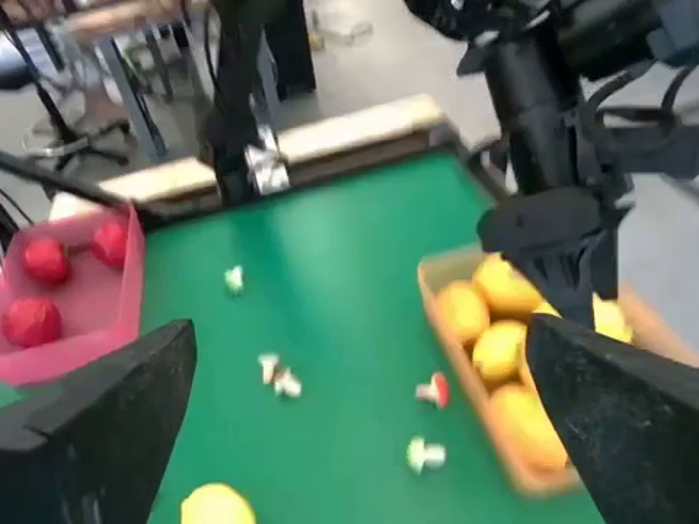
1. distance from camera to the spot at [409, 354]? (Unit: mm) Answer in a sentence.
In this image, the depth of the spot at [409, 354] is roughly 552 mm.
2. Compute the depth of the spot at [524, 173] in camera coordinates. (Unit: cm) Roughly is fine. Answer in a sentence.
The depth of the spot at [524, 173] is 34 cm.
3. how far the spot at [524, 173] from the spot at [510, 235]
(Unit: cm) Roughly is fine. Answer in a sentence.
The estimated distance from the spot at [510, 235] to the spot at [524, 173] is 7 cm.
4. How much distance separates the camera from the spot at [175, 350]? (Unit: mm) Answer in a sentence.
The depth of the spot at [175, 350] is 92 mm.
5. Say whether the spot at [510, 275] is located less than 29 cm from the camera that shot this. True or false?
false
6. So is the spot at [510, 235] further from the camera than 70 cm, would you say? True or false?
false
